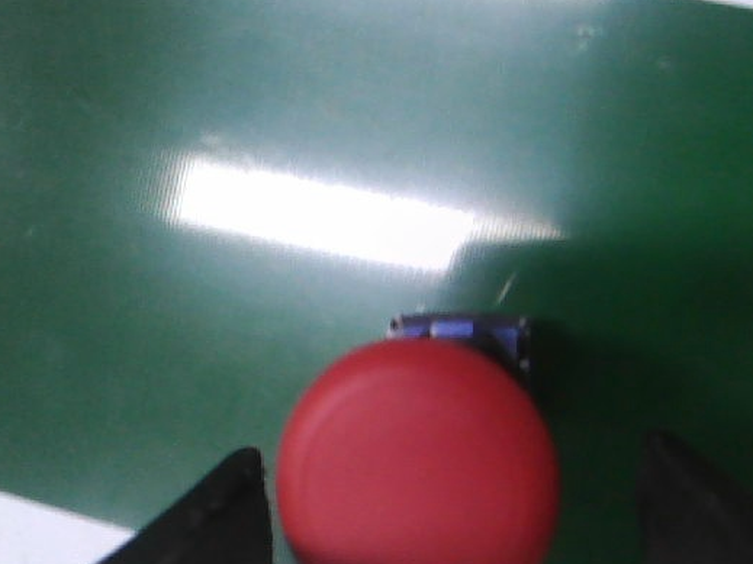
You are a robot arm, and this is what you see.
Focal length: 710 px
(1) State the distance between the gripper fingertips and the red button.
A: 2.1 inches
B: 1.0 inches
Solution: B
